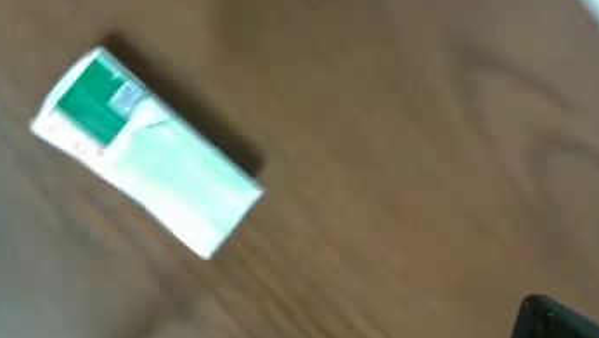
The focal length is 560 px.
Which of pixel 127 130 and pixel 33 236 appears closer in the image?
pixel 127 130

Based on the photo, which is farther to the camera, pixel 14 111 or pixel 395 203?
pixel 395 203

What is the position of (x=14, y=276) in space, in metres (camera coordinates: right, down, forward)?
(-0.157, 0.060, 0.298)

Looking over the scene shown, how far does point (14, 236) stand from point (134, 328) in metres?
0.088

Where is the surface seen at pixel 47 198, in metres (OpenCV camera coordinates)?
(-0.139, 0.016, 0.297)

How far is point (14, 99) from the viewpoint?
0.282 metres

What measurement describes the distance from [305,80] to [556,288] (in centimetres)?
25.1

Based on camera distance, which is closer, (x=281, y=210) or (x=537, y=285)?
(x=281, y=210)

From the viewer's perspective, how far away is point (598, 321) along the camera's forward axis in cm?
46.0

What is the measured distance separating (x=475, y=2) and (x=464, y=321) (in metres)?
0.218

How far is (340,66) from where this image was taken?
1.137ft

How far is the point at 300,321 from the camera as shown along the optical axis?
0.368 metres

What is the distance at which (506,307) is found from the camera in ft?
1.398

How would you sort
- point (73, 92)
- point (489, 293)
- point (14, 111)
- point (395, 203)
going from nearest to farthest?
point (73, 92), point (14, 111), point (395, 203), point (489, 293)

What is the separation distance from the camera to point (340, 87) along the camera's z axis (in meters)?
0.349

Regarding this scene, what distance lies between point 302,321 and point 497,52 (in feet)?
0.715

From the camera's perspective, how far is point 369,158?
36.5cm

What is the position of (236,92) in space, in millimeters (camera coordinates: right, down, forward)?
(-38, -45, 326)

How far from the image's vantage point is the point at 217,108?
32.3cm

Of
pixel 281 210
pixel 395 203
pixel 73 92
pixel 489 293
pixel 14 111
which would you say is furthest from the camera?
pixel 489 293

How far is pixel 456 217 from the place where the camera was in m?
0.397

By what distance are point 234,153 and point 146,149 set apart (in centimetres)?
6.4

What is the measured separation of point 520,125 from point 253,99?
19.2 centimetres
